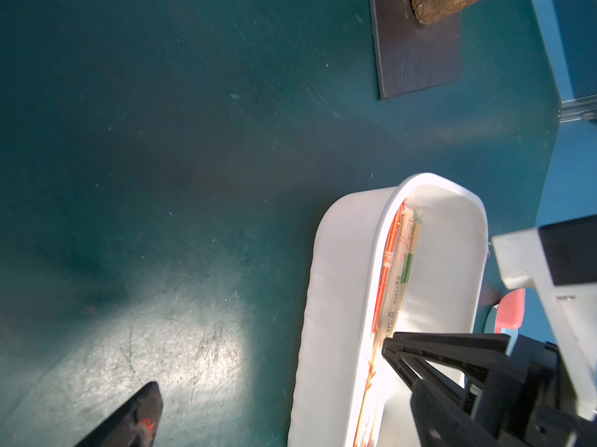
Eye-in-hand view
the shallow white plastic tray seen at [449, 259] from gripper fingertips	201 millimetres
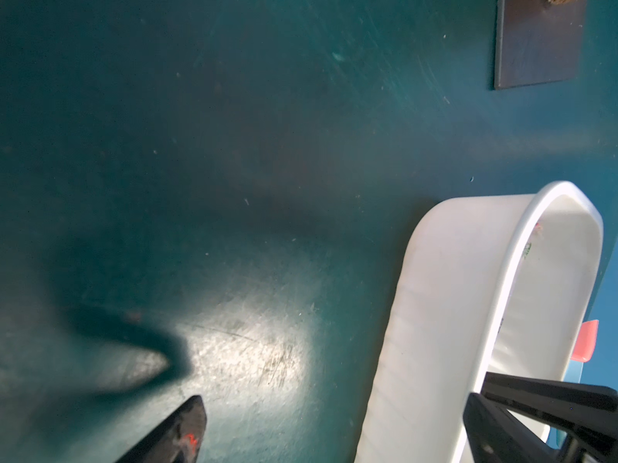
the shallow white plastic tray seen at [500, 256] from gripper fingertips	80 millimetres
